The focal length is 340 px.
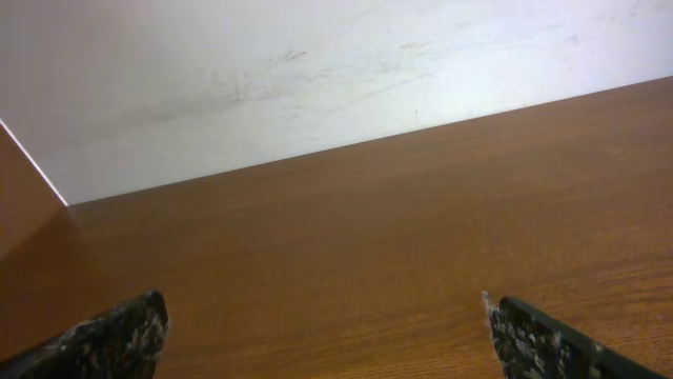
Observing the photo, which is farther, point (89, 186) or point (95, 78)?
point (89, 186)

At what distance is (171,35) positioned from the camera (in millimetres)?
521

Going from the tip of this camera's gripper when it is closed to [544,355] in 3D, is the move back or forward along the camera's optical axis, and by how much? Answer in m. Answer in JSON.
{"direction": "back", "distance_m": 0.019}

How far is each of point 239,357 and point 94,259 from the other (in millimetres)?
315

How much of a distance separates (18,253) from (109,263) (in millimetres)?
212

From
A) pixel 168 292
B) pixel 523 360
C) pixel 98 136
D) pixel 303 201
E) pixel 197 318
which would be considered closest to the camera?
pixel 523 360

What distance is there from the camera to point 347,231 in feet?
1.325

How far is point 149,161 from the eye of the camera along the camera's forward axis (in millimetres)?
625

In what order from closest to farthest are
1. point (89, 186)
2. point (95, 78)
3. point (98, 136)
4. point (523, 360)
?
point (523, 360), point (95, 78), point (98, 136), point (89, 186)

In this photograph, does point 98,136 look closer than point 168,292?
No

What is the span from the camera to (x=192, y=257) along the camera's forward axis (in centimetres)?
42.3

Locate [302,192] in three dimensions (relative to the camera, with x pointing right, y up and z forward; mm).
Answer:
(-51, -3, 507)

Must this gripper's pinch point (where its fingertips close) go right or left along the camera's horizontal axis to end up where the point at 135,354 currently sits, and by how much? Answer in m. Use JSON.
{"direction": "left", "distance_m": 0.047}

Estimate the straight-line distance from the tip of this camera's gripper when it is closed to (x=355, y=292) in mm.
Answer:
235

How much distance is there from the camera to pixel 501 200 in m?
0.392

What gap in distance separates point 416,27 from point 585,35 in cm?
27.6

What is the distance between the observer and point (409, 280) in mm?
319

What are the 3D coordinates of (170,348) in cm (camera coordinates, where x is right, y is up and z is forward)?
(-15.1, -14.4, 30.8)

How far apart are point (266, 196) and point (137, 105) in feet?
0.923

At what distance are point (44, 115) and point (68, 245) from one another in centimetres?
23.5

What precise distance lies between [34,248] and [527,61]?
85.1 centimetres

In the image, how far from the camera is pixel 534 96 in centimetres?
59.3

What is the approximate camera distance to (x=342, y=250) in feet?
1.239

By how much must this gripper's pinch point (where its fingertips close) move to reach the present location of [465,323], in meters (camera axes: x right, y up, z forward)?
(0.103, -0.072, 0.175)

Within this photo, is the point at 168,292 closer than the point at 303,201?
Yes

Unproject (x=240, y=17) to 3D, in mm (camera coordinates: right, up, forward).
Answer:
(-146, 261, 513)

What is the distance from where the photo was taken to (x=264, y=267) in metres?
0.379
